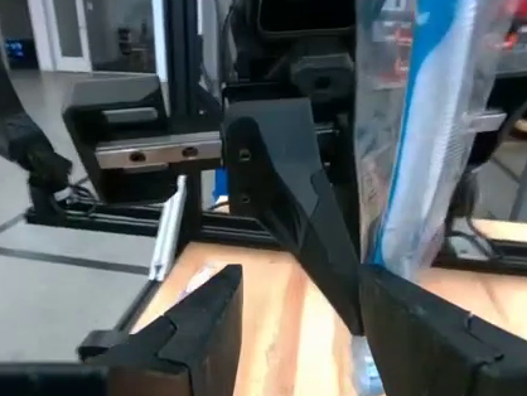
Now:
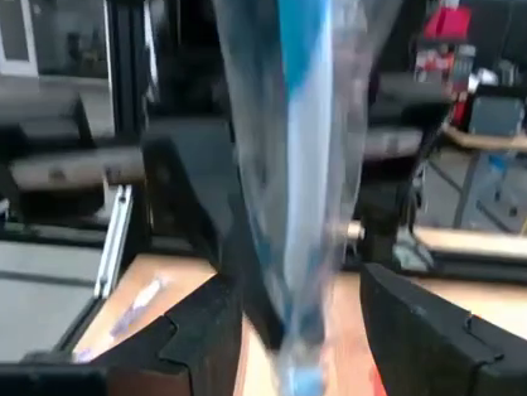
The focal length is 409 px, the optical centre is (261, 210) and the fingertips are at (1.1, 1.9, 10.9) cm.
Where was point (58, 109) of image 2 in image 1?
[139, 92]
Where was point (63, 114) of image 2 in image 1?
[143, 97]
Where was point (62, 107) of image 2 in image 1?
[143, 90]
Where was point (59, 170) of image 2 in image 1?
[140, 153]
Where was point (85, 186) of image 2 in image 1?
[163, 168]
